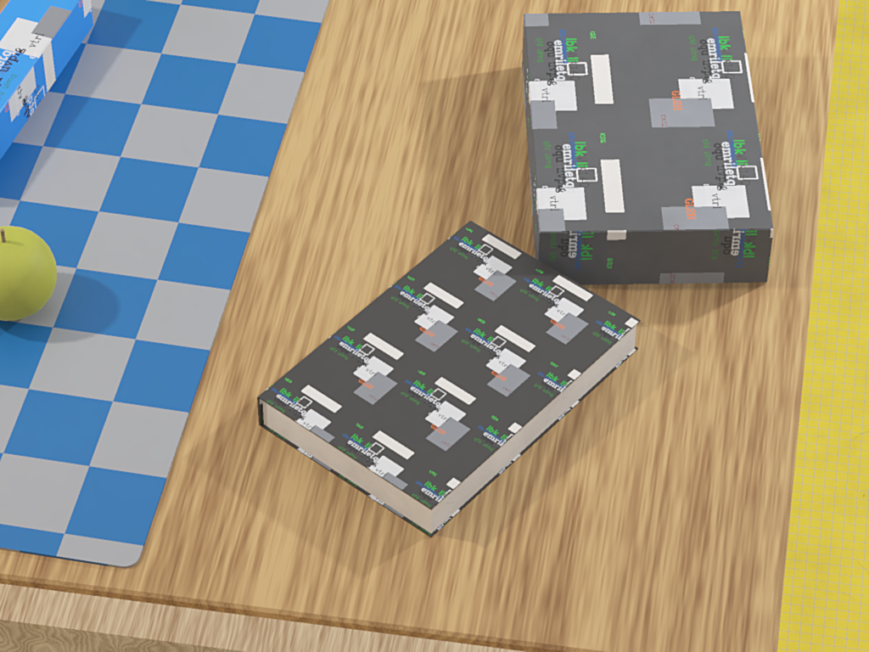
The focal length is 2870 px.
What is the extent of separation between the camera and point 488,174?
191.3 centimetres

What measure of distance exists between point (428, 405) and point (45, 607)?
0.476m

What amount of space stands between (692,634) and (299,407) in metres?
0.276

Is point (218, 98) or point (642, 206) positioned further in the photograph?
point (218, 98)

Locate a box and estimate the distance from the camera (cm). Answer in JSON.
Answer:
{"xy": [645, 148], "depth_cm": 186.0}

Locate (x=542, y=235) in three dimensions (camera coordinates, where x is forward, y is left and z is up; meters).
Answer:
(1.808, -0.068, 0.057)

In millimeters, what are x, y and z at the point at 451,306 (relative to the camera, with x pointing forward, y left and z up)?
(1791, -10, 12)

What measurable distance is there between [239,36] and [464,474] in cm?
45.2

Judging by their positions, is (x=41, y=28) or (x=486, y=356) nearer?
(x=486, y=356)

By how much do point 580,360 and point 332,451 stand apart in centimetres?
16.5

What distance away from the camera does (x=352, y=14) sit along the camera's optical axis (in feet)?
6.648

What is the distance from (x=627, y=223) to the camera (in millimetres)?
1811

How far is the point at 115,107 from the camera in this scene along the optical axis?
195.4 cm

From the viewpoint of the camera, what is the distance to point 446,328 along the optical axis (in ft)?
5.832

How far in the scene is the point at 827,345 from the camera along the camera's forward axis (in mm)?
2692

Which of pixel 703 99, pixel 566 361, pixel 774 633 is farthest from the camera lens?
pixel 703 99

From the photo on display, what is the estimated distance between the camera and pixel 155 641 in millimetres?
1285

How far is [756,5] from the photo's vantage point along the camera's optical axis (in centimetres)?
203.6
